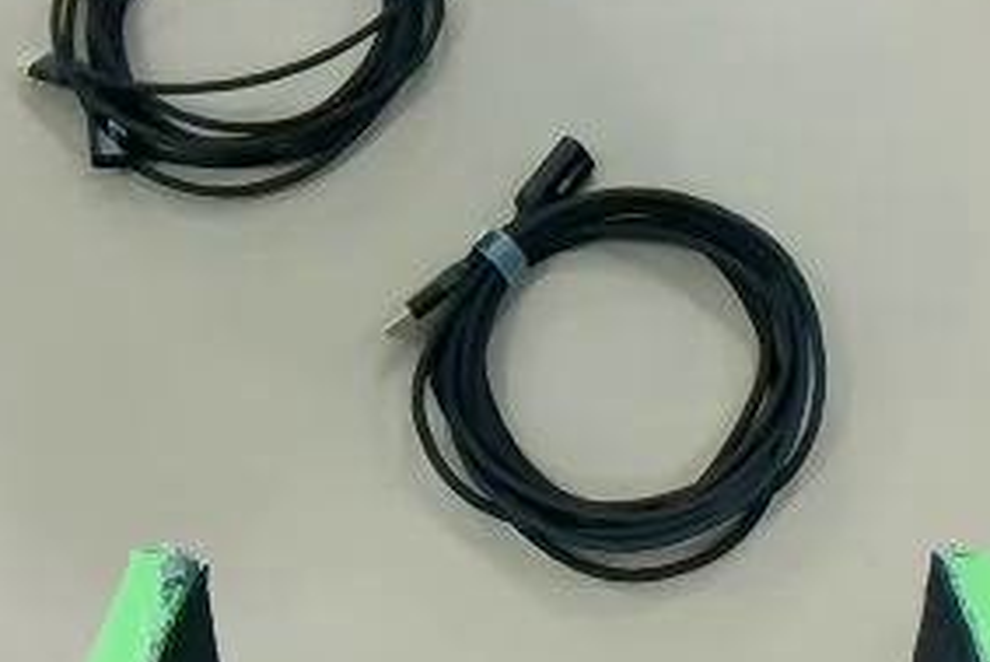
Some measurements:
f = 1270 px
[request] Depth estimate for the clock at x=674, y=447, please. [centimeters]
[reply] I can't find the clock in this picture.
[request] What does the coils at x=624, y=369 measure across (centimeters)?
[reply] Roughly 13.4 centimetres.
